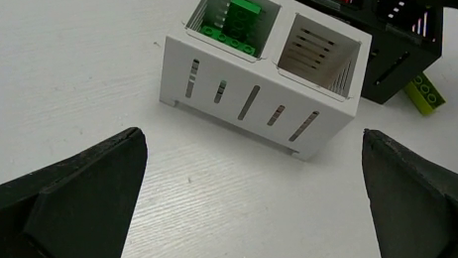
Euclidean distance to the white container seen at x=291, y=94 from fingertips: 21.7 cm.
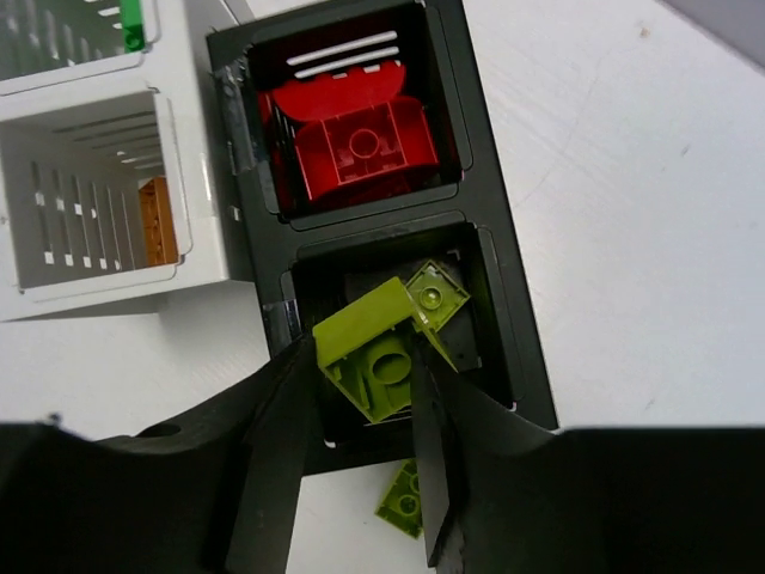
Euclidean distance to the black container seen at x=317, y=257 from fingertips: 5.5 cm.
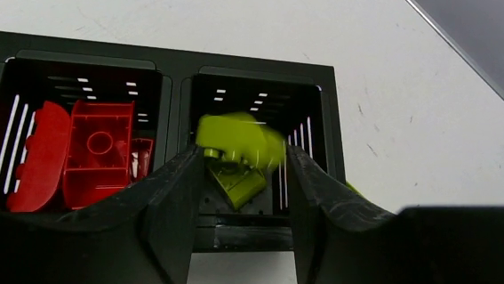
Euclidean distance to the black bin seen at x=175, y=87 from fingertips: 6.1 cm.
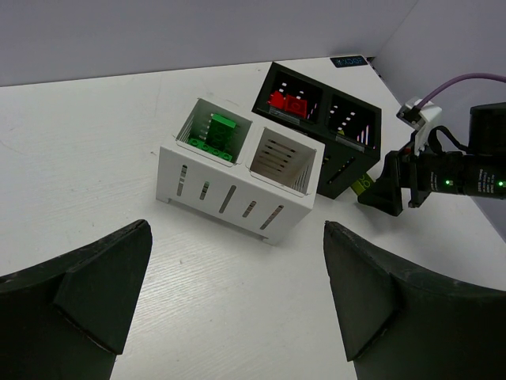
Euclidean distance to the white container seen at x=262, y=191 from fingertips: 21.4 cm.
